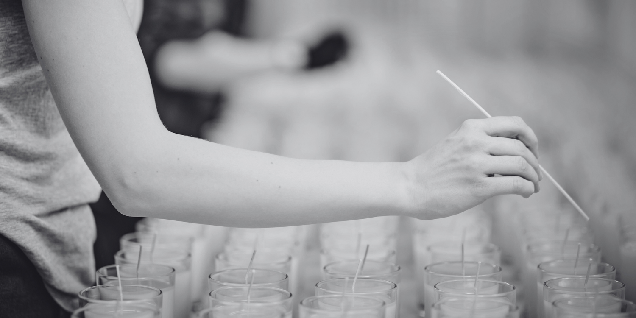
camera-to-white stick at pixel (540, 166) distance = 62.9 centimetres
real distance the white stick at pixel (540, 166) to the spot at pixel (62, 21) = 35.8 centimetres
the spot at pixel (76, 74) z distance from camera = 53.6 centimetres
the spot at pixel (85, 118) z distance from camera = 53.9 centimetres
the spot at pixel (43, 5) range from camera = 53.5 centimetres
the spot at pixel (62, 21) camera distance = 53.5 centimetres
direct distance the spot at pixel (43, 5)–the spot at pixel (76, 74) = 4.9 centimetres
